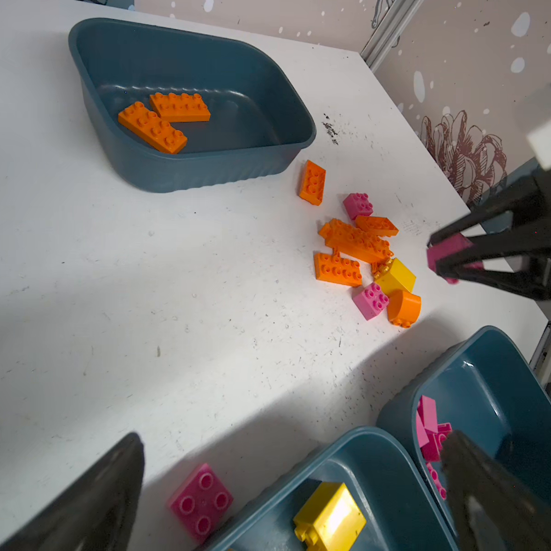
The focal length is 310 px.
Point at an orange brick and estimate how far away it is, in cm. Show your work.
Position in the image: (185, 108)
Opposite edges: (153, 107), (207, 108)
Size in the image = √((207 - 153)² + (108 - 107)²) = 54 px
Actual size ≈ 6.3 cm
Distance from the camera = focal length · actual size / size in the image = 310 · 6.3 / 54 = 36.2 cm
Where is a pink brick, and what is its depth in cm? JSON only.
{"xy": [372, 301], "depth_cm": 37.5}
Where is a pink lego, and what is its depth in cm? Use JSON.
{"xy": [200, 500], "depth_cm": 21.0}
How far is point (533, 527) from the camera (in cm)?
6.1
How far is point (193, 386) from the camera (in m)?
0.26
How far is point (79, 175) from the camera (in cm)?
28.6
